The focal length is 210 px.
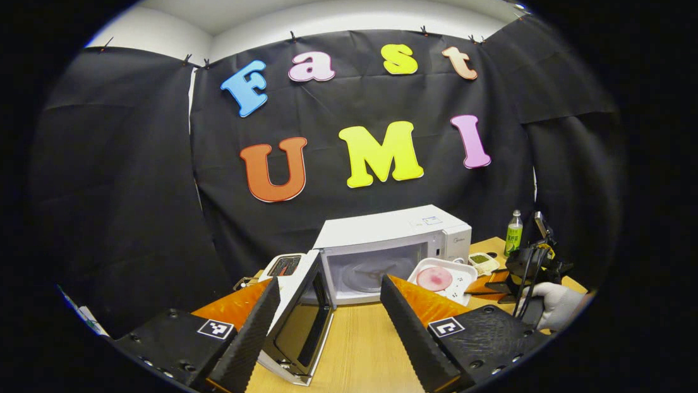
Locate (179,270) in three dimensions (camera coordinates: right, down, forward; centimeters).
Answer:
(-70.5, 36.1, 56.9)

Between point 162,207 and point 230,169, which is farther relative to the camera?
point 230,169

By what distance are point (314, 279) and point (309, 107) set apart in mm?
745

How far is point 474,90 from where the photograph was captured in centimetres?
74.2

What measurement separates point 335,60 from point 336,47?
0.100 m

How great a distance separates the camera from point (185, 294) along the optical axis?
560 millimetres

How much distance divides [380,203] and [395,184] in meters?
0.110

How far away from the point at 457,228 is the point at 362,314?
0.350 metres

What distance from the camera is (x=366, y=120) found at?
79.8 centimetres

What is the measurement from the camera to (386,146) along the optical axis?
0.811 meters

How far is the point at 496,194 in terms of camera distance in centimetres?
79.4

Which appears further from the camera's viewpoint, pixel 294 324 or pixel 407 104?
pixel 407 104

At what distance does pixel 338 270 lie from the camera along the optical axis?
60.6 centimetres

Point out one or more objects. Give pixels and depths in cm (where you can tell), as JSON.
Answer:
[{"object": "white plate", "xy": [460, 275]}, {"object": "green bottle", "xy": [513, 233]}, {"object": "white microwave", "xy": [394, 234], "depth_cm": 46.2}]

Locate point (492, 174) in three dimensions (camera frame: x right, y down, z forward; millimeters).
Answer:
(694, -118, 790)

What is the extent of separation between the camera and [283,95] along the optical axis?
2.474 feet

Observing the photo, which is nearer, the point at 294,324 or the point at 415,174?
the point at 294,324

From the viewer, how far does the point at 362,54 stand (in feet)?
2.412
